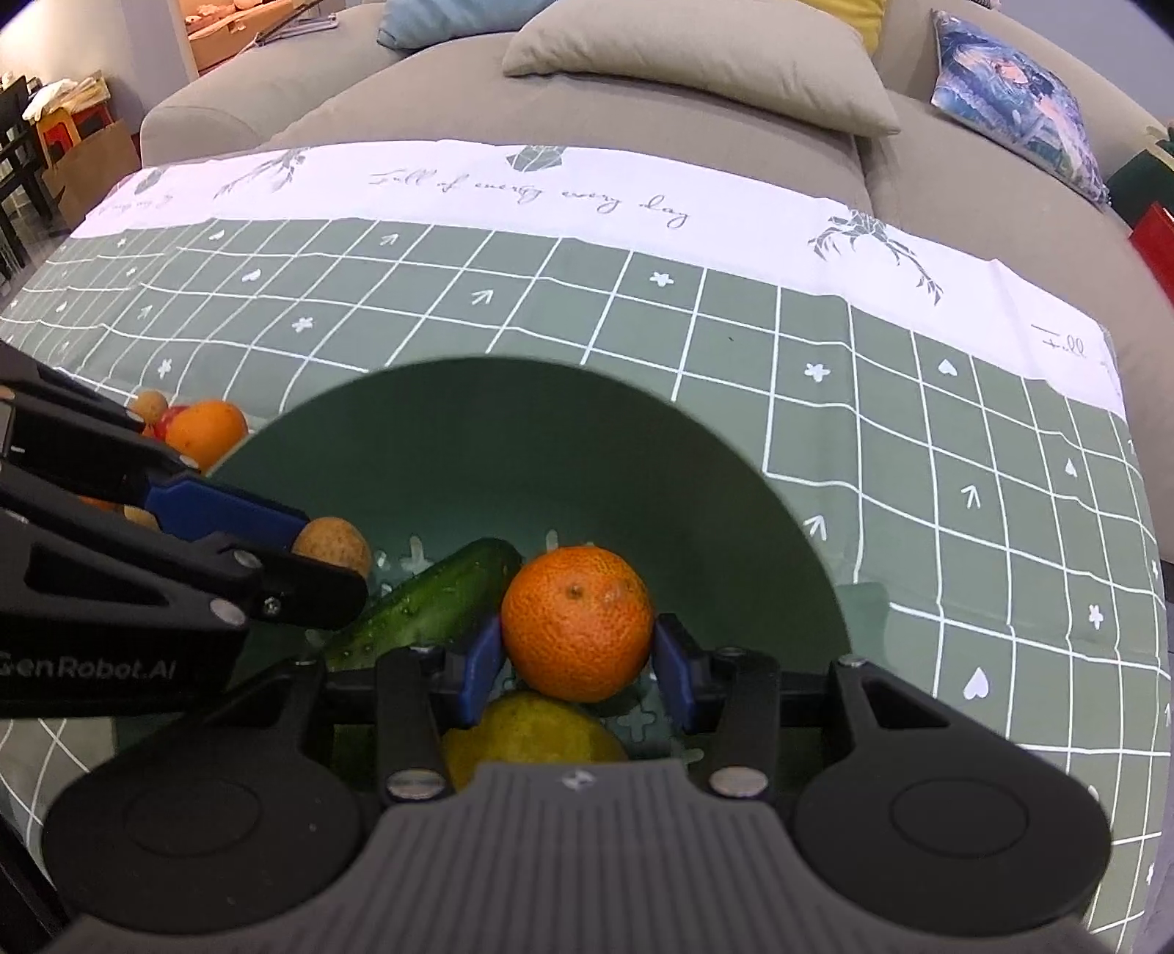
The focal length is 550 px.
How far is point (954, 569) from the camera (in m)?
0.209
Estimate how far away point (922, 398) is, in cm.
26.2
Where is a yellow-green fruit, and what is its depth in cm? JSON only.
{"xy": [523, 726], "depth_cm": 13.1}
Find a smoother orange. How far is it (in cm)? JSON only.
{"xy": [577, 610], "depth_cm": 13.2}
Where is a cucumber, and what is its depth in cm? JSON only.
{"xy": [434, 607], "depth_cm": 16.3}
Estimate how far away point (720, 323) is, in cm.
28.6
